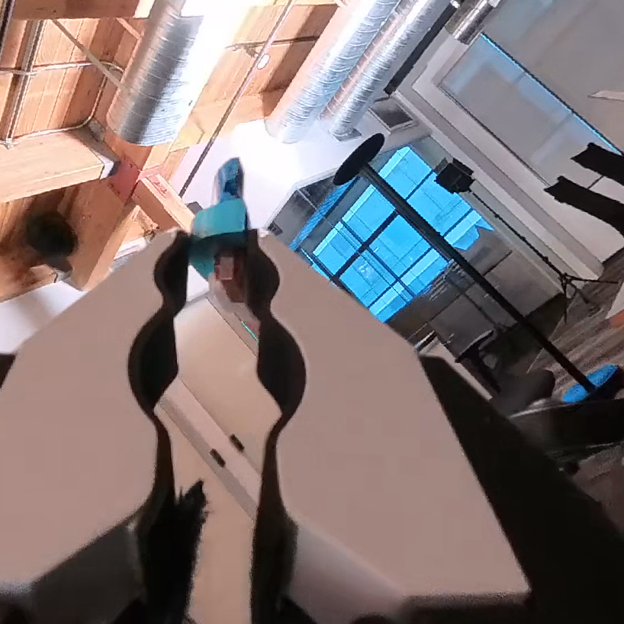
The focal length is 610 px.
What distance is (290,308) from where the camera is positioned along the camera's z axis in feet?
0.35

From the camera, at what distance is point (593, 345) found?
4807 mm

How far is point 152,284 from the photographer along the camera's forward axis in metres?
0.11

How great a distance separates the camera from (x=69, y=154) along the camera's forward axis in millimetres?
3826

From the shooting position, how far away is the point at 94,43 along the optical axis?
3.54m
